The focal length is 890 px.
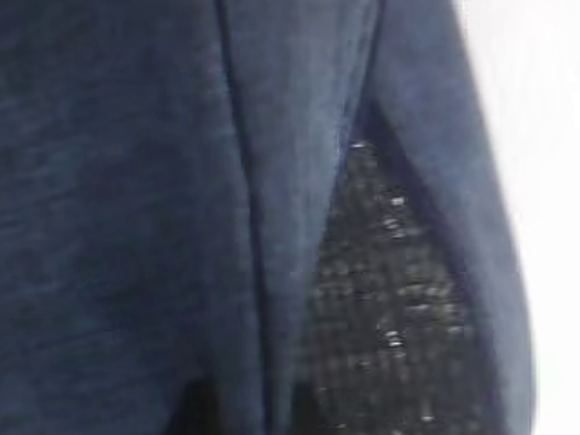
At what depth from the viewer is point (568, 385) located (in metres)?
0.31

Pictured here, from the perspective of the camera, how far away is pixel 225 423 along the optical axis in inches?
4.08

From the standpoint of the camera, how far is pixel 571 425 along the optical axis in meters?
0.32

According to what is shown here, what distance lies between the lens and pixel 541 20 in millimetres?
269

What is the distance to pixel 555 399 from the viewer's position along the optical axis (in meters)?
0.31

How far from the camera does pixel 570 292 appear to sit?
1.005ft
